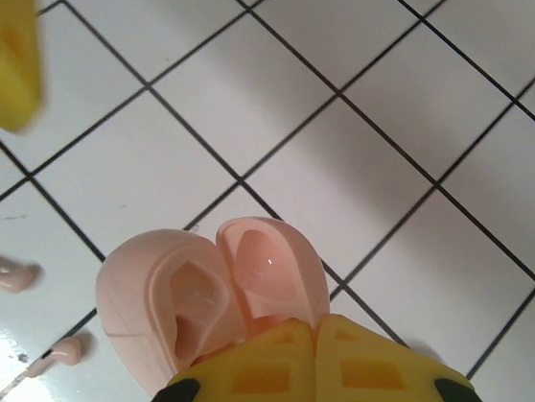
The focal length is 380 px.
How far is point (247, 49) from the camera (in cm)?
29.0
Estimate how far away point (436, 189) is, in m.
0.275
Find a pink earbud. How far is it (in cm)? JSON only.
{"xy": [67, 349], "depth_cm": 22.6}
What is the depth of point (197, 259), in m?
0.078
